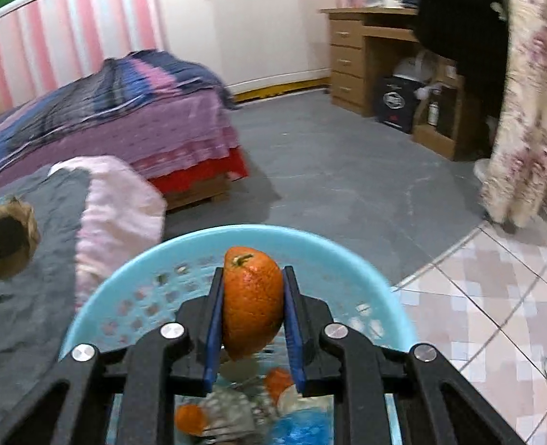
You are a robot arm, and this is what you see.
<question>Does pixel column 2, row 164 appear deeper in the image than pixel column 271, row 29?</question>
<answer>no</answer>
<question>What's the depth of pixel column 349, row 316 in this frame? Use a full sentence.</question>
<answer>Pixel column 349, row 316 lies at roughly 23.1 cm from the camera.</answer>
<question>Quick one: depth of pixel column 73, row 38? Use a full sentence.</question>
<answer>From the viewpoint of this photo, pixel column 73, row 38 is 181.6 cm away.</answer>
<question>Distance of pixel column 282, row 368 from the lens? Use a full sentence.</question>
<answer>Pixel column 282, row 368 appears at a camera distance of 36.1 cm.</answer>
